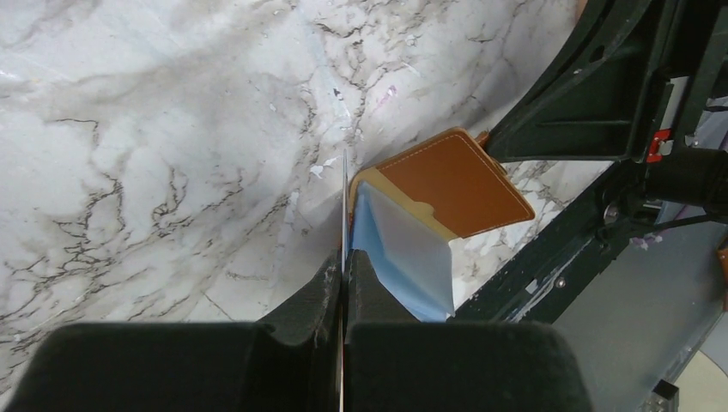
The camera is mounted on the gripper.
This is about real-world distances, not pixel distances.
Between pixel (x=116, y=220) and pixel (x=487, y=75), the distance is 25 centimeters.
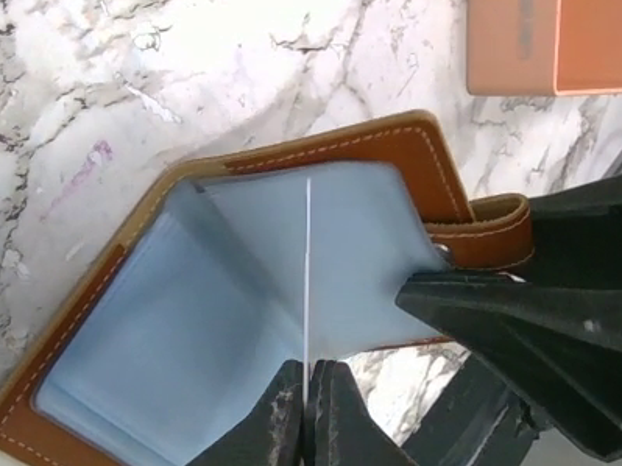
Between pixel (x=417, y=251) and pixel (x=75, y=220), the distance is 9 centimeters.
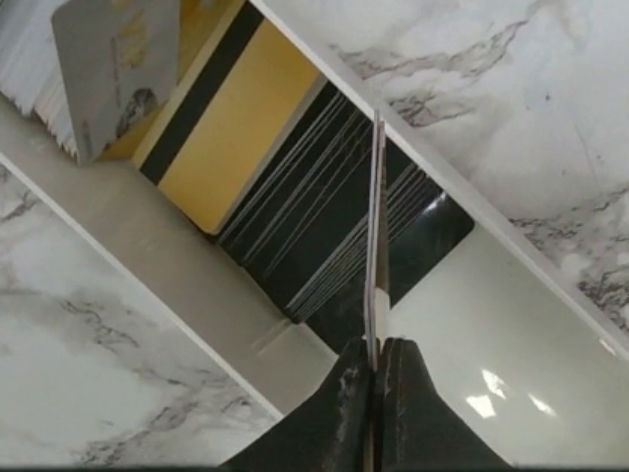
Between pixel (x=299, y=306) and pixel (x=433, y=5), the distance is 14 centimeters.
